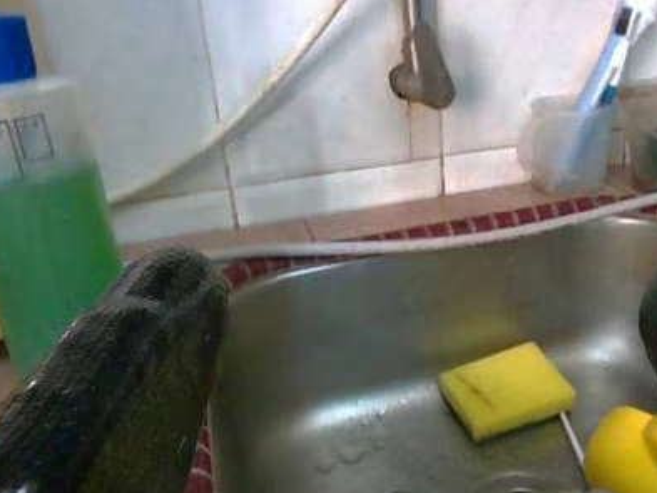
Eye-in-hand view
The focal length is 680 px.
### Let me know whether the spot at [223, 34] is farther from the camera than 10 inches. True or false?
true

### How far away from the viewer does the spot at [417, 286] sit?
around 21 inches

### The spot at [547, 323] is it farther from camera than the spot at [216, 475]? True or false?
true

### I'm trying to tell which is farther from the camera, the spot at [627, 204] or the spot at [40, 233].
the spot at [627, 204]

